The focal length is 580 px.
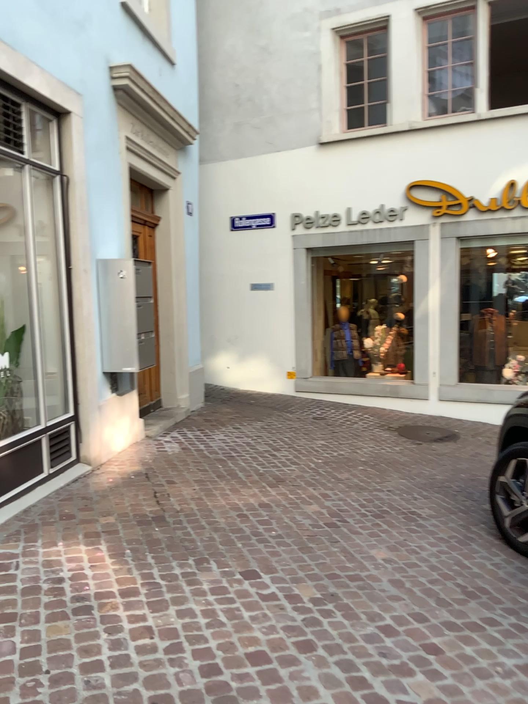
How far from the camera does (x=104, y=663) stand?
217 cm

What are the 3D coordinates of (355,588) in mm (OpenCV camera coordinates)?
(450, 1198, 2928)

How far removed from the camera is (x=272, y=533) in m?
3.50

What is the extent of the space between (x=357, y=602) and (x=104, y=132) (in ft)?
13.5

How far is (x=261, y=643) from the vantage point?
2.38 metres

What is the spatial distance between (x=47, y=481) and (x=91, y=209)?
2.11m

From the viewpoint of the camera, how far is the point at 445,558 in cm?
340

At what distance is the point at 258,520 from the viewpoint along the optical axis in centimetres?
371

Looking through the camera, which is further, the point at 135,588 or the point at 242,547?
the point at 242,547

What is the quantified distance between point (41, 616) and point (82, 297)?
257 cm

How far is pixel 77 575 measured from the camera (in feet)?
9.24

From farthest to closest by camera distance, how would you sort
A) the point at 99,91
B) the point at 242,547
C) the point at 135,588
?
the point at 99,91 → the point at 242,547 → the point at 135,588

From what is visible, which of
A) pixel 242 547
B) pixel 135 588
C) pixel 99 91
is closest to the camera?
pixel 135 588

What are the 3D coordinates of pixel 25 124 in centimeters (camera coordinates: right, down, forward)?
(-160, -150, 387)

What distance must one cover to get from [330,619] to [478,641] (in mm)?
654

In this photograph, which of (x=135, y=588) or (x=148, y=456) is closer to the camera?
(x=135, y=588)

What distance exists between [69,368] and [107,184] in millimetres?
1646

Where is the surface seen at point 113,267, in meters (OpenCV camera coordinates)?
(-1.24, -0.68, 4.74)

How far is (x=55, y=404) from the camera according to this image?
4500mm

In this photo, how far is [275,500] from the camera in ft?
13.4

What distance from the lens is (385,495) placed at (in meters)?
4.40

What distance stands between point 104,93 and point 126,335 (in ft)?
6.70
